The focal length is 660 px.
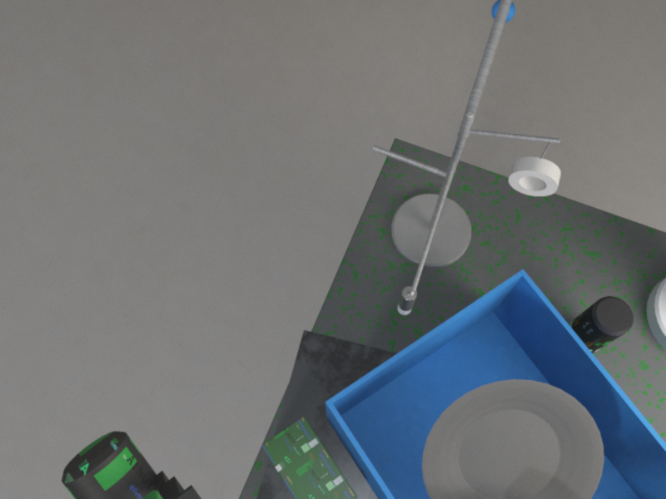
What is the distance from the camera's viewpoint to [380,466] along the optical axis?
0.909 metres

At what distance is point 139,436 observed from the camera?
5.325 feet

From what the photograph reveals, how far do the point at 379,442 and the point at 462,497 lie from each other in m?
0.168

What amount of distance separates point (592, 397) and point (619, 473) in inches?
5.62

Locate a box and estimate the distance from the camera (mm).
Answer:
(306,464), 845 mm

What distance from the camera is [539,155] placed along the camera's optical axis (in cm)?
190.4

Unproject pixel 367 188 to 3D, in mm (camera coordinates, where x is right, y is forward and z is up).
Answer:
(98, 1868, 173)

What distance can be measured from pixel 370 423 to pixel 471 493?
0.625ft

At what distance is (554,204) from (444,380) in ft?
1.122

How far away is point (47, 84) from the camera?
2.003 meters

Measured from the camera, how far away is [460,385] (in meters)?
0.949

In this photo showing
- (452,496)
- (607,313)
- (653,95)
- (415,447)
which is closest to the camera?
(452,496)

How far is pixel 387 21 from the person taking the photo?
208.3 centimetres

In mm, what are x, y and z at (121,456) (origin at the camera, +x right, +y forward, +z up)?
(-203, 632, -198)

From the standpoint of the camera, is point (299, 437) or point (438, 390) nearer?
point (299, 437)

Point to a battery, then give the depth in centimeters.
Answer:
(406, 301), 80.3 centimeters

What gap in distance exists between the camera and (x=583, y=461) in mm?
763

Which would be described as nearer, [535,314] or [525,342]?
[535,314]

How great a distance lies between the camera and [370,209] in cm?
105.5
